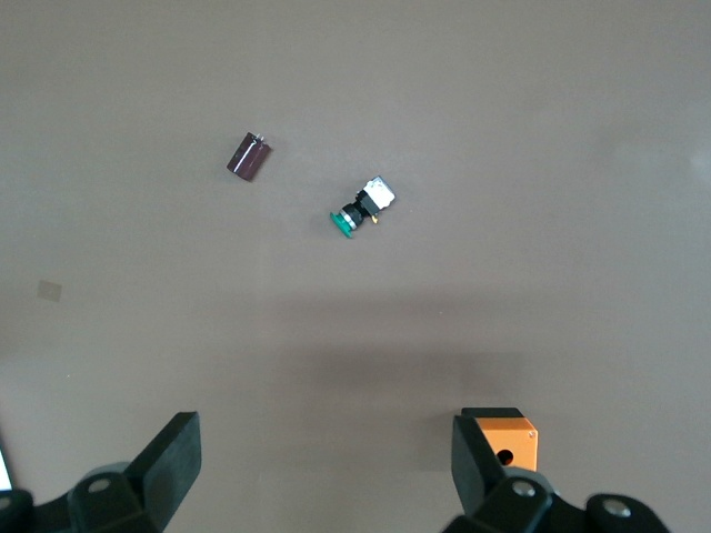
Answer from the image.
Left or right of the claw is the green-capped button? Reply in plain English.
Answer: The side of the gripper that the green-capped button is on is the right.
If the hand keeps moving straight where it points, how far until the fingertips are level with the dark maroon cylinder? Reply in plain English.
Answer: Moving straight along its axis, the tool tip reaches the level of the dark maroon cylinder after 37.5 cm.
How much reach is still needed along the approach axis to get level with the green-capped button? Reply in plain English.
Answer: The along-axis distance from the fingertips to the green-capped button works out to 37.2 cm.
